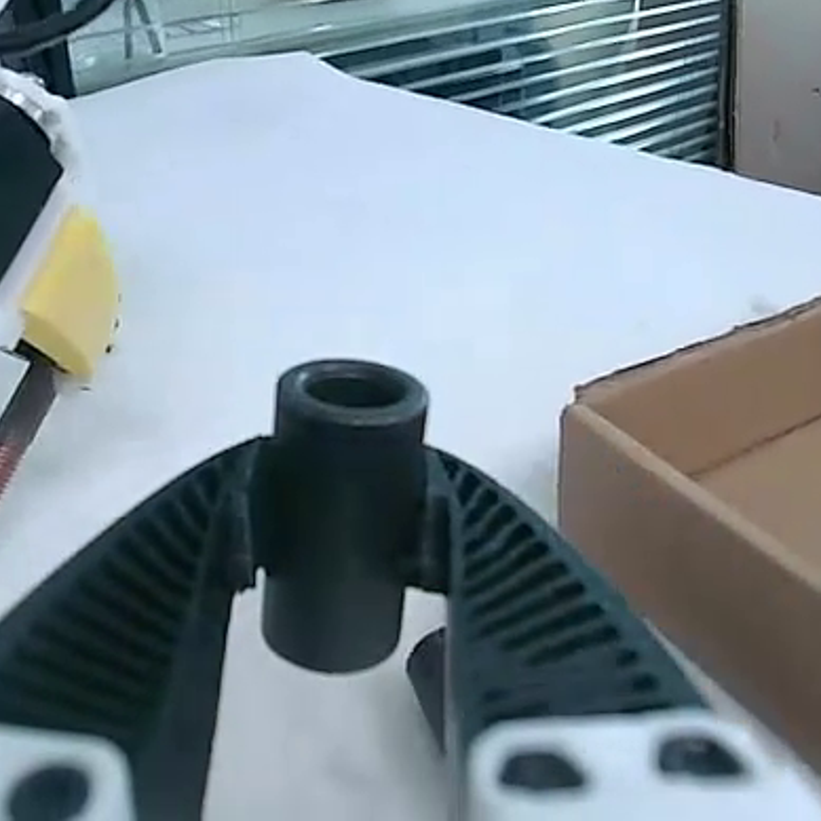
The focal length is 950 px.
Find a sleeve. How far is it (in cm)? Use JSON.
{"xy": [347, 505], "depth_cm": 11.6}
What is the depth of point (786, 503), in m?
0.243
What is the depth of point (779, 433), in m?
0.269
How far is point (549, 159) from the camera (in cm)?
46.5
